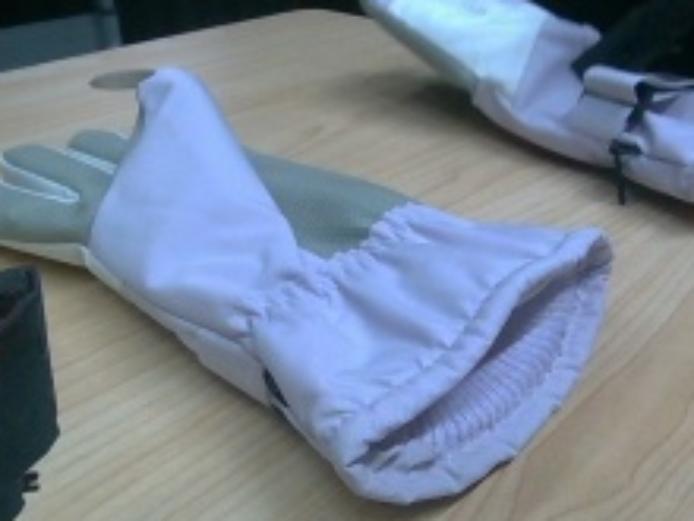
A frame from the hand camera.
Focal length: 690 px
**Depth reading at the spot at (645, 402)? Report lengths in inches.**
Roughly 7.6 inches.

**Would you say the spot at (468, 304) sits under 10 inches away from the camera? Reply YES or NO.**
YES.

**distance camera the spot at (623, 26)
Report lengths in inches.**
Roughly 12.4 inches.

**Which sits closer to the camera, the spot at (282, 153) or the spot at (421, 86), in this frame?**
The spot at (282, 153).

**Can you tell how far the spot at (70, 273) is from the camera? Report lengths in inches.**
Roughly 9.9 inches.

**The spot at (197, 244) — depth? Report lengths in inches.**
Roughly 7.9 inches.

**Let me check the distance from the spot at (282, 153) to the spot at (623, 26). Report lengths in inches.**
Roughly 6.7 inches.

